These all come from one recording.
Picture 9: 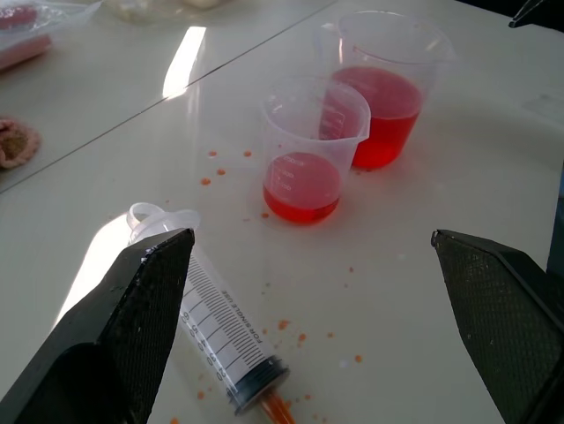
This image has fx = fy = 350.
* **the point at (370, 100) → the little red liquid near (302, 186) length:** 0.097 meters
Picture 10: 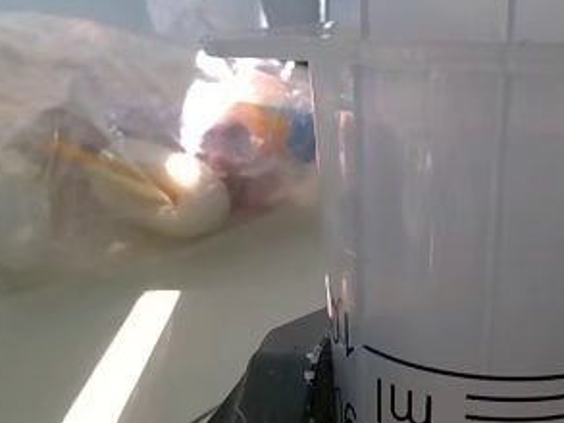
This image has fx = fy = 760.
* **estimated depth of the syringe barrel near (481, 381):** 0.069 meters
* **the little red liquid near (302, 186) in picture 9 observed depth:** 0.255 meters
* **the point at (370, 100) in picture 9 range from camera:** 0.284 meters
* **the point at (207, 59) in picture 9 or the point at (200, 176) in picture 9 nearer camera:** The point at (200, 176) in picture 9
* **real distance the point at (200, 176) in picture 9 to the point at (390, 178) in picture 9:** 0.174 meters
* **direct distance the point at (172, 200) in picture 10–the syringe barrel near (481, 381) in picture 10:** 0.391 meters
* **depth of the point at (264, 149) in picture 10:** 0.486 meters
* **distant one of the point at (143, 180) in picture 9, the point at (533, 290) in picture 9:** The point at (143, 180) in picture 9
